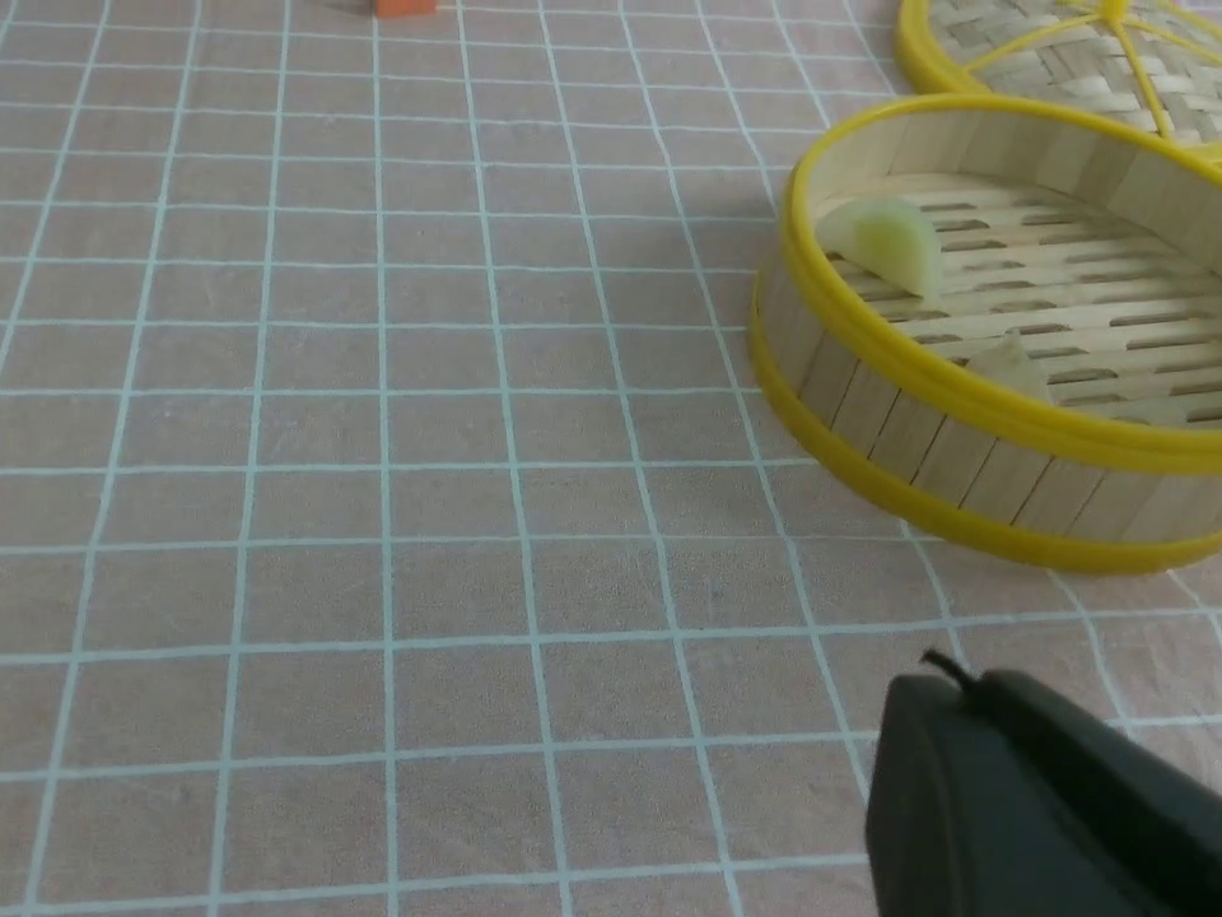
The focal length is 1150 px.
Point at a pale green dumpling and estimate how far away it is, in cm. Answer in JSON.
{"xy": [877, 231], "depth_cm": 48.0}
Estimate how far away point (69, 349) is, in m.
0.453
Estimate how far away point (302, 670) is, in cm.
36.3
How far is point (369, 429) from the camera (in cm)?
43.7
